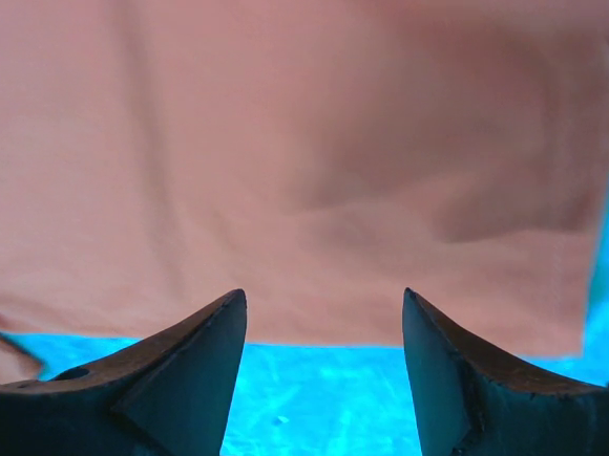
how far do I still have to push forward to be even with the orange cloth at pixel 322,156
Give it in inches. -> 1.7 in
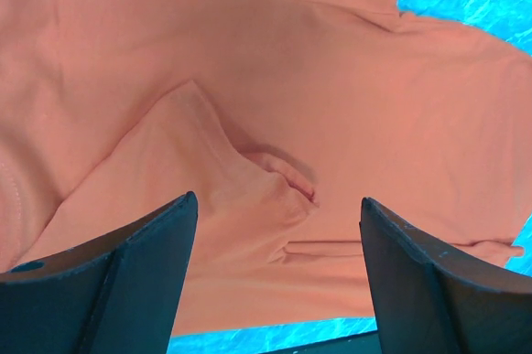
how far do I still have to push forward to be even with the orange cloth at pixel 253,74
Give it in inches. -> 4.8 in
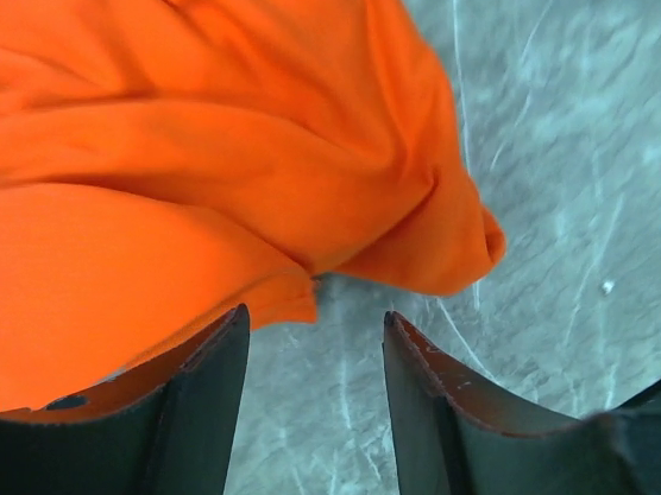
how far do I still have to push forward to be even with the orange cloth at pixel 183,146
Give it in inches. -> 3.1 in
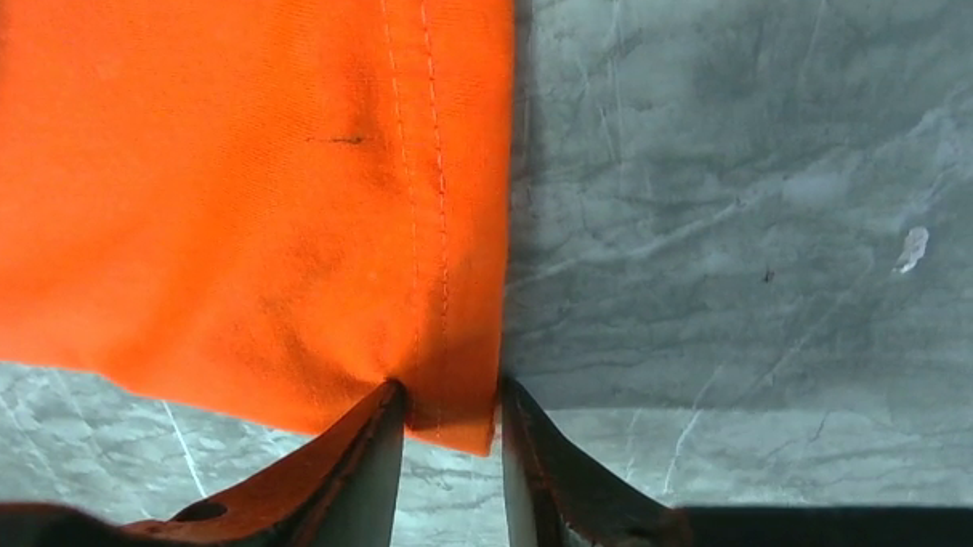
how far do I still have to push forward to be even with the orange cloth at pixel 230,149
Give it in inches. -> 0.5 in
